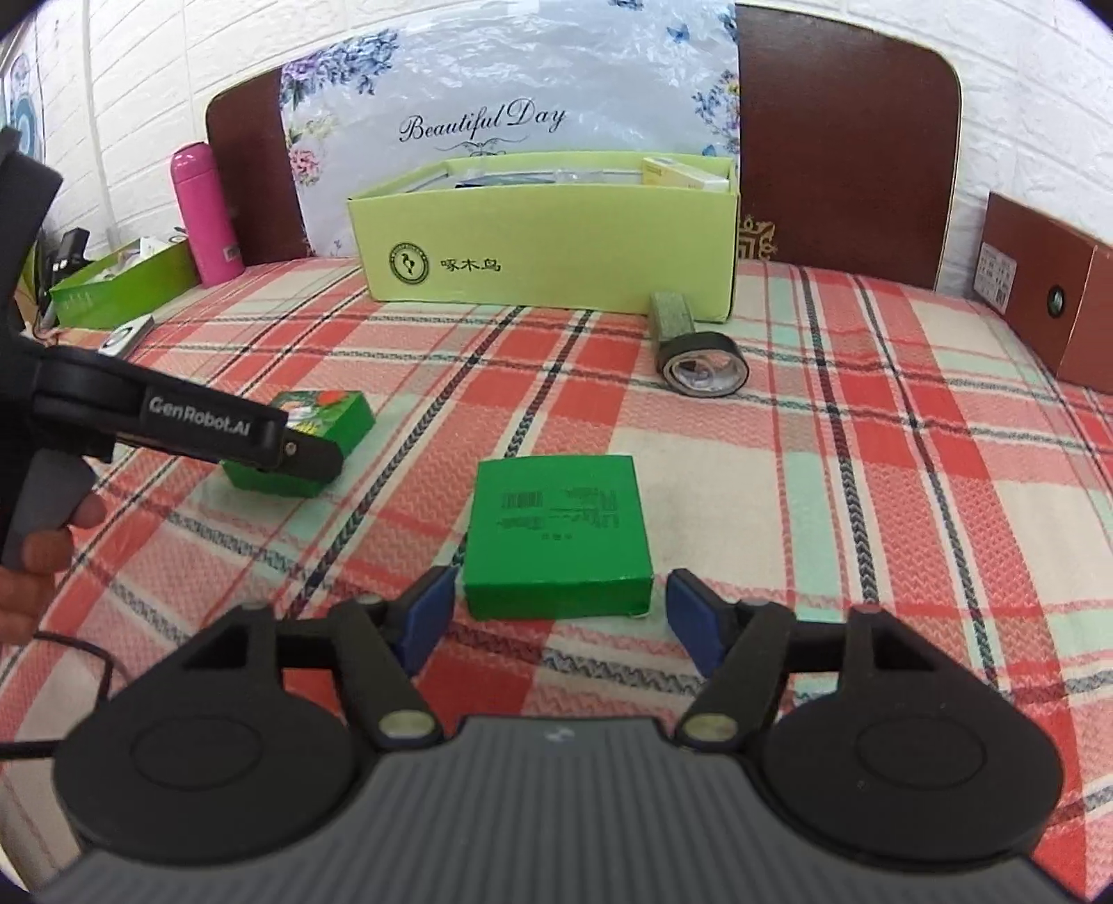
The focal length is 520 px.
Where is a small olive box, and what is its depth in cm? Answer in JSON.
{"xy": [672, 313], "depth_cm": 29.0}
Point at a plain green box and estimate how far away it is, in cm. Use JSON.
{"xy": [561, 536], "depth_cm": 16.8}
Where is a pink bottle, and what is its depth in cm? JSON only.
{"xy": [206, 213], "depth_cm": 49.3}
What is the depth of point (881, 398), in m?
0.25
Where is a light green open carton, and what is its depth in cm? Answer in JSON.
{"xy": [550, 251], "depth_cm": 32.3}
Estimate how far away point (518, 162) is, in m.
0.43
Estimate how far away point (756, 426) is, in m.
0.24
